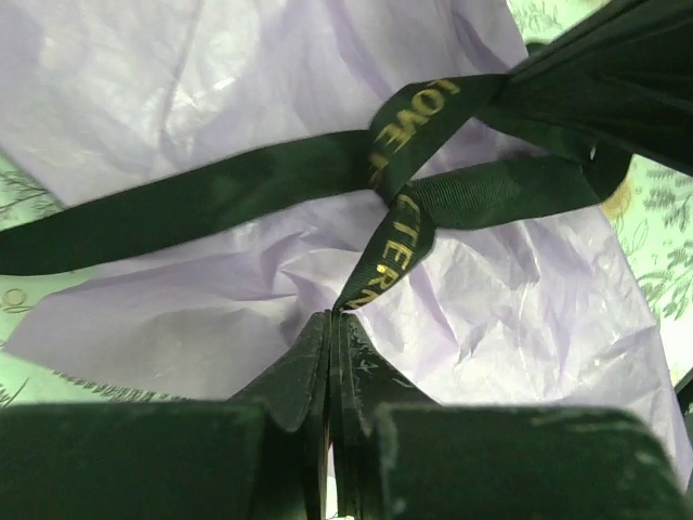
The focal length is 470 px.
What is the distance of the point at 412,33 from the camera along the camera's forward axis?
0.20 m

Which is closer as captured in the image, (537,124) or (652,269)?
(537,124)

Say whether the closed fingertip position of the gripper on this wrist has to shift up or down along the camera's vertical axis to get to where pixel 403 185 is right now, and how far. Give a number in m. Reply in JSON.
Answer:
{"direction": "up", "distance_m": 0.046}

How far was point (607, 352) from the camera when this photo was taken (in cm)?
21.6

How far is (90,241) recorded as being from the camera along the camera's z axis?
0.569ft

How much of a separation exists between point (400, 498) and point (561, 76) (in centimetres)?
15.9

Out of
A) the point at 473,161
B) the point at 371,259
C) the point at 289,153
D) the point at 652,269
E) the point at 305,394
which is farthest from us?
the point at 652,269

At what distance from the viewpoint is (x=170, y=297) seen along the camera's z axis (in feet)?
0.50

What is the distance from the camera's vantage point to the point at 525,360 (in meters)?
0.21

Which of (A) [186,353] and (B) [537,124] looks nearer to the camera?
(A) [186,353]

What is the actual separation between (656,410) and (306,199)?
0.606 feet

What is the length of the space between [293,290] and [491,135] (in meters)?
0.11

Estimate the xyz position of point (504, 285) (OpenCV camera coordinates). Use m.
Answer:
(0.069, 0.011, 0.204)

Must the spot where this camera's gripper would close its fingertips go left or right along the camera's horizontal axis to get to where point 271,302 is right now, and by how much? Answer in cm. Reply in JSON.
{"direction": "left", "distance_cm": 2.3}

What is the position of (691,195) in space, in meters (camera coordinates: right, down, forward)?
(0.216, -0.040, 0.290)

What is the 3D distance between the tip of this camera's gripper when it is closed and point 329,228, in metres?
0.04

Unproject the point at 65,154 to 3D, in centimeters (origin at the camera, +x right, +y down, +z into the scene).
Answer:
(-10.5, -3.9, 17.2)

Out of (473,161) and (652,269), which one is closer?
(473,161)

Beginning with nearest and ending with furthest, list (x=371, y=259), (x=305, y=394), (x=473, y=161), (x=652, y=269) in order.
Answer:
(x=305, y=394) → (x=371, y=259) → (x=473, y=161) → (x=652, y=269)

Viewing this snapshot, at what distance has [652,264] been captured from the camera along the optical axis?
10.89 inches

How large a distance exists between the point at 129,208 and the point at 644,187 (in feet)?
0.93

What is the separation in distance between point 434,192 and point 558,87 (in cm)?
5.4

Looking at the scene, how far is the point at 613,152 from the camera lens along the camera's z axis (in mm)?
209

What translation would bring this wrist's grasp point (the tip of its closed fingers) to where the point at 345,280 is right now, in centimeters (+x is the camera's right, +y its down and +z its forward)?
(0.3, -1.3, 2.5)

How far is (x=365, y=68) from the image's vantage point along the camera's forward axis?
0.19 m

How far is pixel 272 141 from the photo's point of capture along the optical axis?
0.19 m

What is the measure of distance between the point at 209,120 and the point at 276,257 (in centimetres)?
6.1
